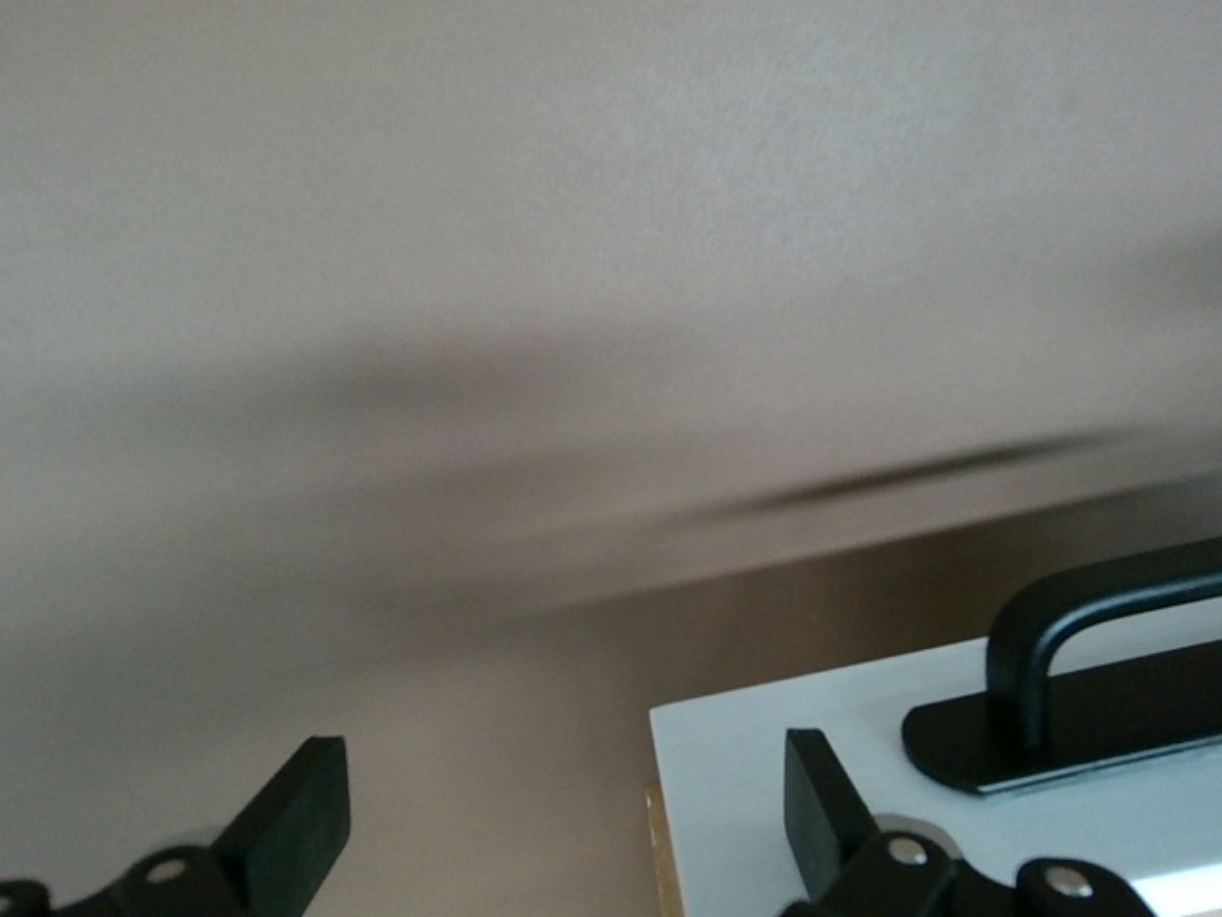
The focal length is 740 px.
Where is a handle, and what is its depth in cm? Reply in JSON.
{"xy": [1075, 600], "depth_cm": 15.8}
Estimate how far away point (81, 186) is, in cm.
25.2
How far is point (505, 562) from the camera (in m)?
0.302
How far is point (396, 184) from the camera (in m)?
0.261
